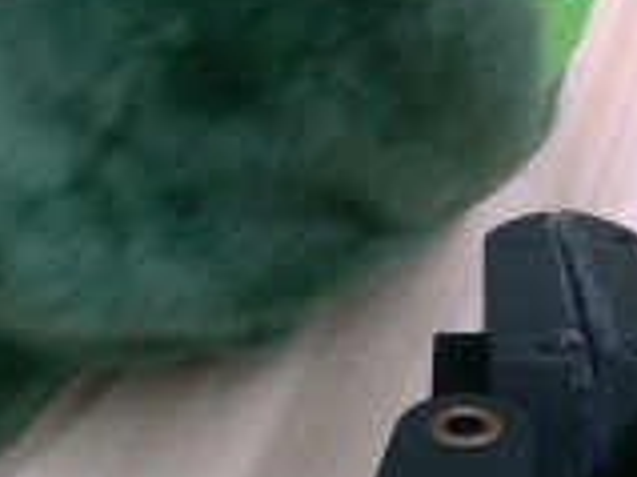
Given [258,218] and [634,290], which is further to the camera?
[258,218]

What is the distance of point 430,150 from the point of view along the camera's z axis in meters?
0.12

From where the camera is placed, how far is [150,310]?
13.5 centimetres

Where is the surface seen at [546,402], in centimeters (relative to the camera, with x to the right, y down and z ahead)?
(2.1, 1.5, 7.6)

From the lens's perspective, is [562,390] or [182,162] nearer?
[562,390]

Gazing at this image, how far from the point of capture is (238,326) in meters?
0.14

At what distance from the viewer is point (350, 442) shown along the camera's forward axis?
0.14 meters

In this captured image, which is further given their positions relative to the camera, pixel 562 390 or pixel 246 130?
pixel 246 130

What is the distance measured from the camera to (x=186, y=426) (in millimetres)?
148

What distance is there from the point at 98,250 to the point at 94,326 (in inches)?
0.44

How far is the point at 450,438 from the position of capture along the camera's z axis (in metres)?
0.07

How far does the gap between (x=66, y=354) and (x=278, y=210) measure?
0.04m

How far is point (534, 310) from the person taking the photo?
3.32 inches

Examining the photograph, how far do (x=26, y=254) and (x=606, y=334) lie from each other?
8.6 cm

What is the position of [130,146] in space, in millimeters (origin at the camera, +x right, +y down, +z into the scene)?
(-26, -13, 132)

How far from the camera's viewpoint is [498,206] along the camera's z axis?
0.17 m
